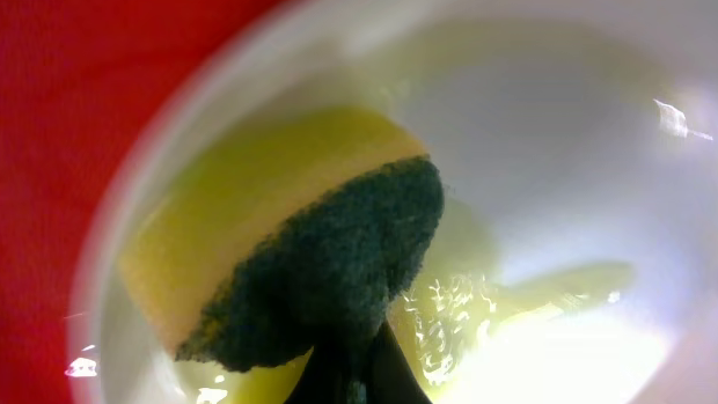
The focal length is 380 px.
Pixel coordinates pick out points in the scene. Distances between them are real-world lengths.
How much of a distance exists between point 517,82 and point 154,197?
0.281 feet

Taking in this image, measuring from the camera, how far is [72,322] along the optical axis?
9.3 cm

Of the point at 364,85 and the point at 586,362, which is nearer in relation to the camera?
the point at 364,85

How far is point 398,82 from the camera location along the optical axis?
0.081 meters

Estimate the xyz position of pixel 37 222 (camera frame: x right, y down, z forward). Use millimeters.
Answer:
(-73, 5, 85)

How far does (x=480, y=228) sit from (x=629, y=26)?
5.6 cm

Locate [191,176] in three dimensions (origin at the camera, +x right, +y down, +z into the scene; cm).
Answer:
(-3.7, -0.6, 8.4)

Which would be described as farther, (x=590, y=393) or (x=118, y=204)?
(x=590, y=393)

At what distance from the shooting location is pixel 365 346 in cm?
7.7

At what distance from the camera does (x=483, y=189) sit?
0.092 metres

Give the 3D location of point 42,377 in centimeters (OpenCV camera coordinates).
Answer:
(-8.3, 4.6, 9.8)

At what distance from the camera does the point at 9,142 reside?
79 millimetres

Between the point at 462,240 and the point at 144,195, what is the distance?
76 millimetres

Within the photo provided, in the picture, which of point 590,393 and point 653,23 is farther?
point 590,393

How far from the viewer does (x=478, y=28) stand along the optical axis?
7.8 cm

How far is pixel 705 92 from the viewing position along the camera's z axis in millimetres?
91

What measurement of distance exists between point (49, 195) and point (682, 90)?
15.0cm

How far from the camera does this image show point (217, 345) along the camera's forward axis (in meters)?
0.091

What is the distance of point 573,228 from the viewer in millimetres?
97

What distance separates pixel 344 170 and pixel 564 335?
84 mm

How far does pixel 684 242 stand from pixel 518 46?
0.079 meters
